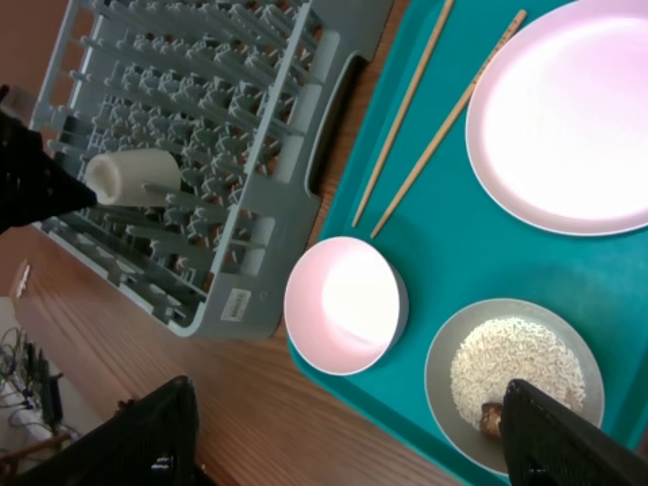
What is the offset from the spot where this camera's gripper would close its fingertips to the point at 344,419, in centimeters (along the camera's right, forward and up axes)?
(1.6, 32.5, -13.5)

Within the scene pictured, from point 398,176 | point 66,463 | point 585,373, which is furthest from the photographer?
point 398,176

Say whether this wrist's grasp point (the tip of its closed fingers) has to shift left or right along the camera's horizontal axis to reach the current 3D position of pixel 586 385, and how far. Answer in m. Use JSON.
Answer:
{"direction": "right", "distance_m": 0.183}

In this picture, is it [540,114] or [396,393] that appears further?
[396,393]

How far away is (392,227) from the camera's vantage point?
1.377ft

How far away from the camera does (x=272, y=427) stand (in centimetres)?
46.8

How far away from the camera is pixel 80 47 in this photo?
28.61 inches

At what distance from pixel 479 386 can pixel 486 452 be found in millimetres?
48

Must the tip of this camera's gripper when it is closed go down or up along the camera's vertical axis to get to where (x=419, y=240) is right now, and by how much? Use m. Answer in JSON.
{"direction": "up", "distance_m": 0.036}

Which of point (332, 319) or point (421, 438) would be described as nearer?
point (421, 438)

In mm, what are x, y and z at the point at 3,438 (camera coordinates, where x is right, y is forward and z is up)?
(-1536, 2173, -937)

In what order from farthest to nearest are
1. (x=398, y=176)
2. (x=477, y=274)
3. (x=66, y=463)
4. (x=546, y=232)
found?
1. (x=398, y=176)
2. (x=477, y=274)
3. (x=546, y=232)
4. (x=66, y=463)

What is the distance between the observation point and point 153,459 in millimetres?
77

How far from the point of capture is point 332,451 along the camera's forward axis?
1.387 feet

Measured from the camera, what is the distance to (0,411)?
222.7cm

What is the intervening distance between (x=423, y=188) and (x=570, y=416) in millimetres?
348

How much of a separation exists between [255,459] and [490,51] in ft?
1.550

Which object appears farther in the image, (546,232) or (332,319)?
(332,319)

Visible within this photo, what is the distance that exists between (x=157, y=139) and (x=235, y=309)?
12.46 inches

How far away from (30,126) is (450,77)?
64.1 centimetres

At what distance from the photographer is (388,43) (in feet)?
1.495

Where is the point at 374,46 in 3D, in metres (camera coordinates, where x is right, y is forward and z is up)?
(0.054, 0.460, 0.208)

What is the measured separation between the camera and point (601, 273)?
31.3 centimetres

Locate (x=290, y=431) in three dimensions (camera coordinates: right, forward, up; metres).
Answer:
(-0.033, 0.454, -0.194)

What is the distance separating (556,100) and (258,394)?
0.410m

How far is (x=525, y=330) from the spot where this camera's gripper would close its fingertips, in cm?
28.4

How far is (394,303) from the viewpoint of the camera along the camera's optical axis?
1.275 feet
